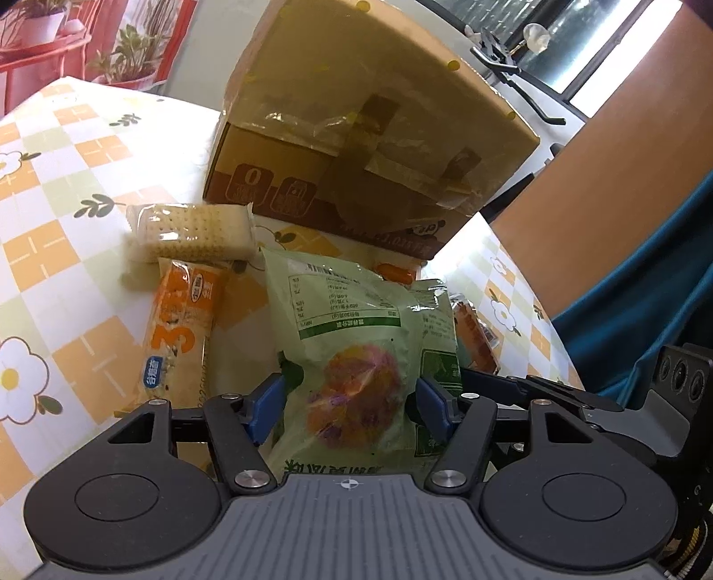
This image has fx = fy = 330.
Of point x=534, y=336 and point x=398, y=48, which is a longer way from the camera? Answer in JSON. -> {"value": "point x=534, y=336"}
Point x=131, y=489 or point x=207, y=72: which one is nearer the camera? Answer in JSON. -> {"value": "point x=131, y=489"}
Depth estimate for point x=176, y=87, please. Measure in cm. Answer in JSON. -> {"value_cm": 115.2}
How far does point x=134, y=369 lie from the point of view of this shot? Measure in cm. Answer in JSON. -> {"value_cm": 15.9}
